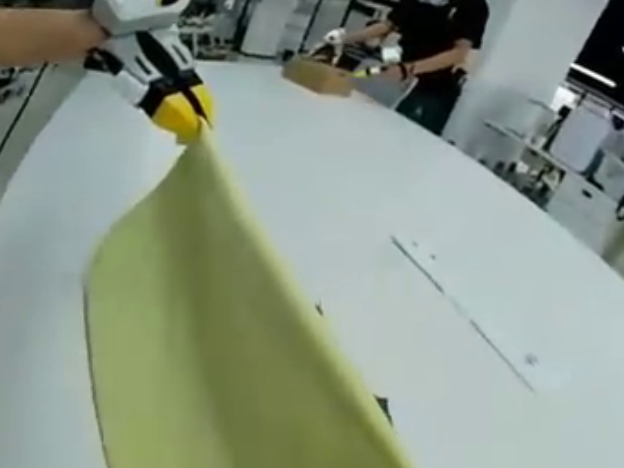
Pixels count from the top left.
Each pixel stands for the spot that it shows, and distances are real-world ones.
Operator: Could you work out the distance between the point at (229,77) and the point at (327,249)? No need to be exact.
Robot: roughly 113 cm
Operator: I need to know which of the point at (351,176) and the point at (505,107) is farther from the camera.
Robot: the point at (505,107)
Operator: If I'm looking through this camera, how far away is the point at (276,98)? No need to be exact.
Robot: roughly 112 cm
